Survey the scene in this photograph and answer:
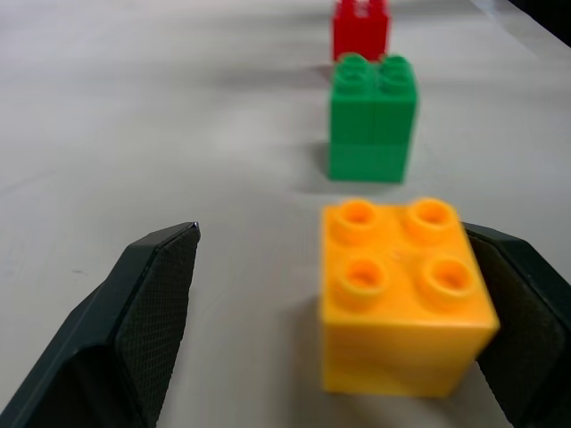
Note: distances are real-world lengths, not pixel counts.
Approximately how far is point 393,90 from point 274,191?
0.192 ft

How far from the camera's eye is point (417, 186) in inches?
5.54

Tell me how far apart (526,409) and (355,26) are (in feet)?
0.614

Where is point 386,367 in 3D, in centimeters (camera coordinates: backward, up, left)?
(-7.8, -3.4, -2.2)

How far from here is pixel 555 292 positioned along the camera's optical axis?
6.2cm

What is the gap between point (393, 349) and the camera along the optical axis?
0.239ft

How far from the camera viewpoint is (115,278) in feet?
0.216

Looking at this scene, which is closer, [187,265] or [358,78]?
[187,265]

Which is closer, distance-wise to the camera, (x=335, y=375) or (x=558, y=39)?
(x=335, y=375)

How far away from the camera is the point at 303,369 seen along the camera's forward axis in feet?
0.303

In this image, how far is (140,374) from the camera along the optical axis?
62 mm

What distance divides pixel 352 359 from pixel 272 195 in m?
0.080

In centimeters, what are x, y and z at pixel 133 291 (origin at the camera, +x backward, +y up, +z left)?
(-6.3, -1.4, 2.7)

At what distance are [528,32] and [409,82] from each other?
192 mm

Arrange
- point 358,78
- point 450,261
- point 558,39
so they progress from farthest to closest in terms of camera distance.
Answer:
1. point 558,39
2. point 358,78
3. point 450,261

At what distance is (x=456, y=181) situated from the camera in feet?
0.458

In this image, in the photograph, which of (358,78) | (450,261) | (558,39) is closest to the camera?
(450,261)

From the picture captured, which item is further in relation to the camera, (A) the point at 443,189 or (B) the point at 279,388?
(A) the point at 443,189

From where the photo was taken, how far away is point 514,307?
6.8 cm

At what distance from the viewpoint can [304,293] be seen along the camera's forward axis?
0.109 meters

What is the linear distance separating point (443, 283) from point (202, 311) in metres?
0.068

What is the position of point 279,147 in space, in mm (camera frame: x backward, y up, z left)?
(-165, 32, 3)

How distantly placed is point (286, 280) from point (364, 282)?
0.043 metres
